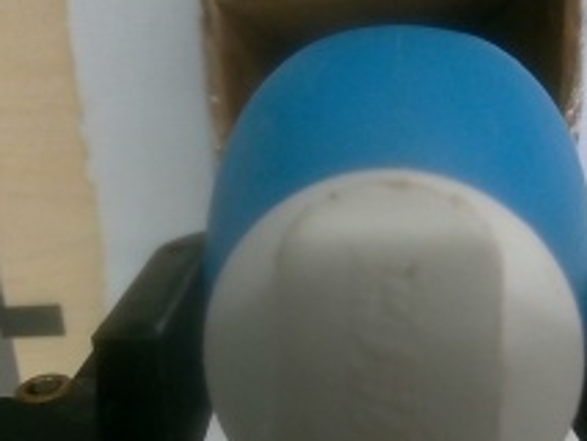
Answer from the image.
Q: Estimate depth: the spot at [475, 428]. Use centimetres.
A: 6.3 centimetres
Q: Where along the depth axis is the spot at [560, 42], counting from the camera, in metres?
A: 0.159 metres
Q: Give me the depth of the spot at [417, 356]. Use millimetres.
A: 62 millimetres
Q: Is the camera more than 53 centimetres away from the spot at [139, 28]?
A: no
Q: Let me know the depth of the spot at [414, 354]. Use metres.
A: 0.063 metres
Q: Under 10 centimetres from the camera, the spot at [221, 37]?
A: no
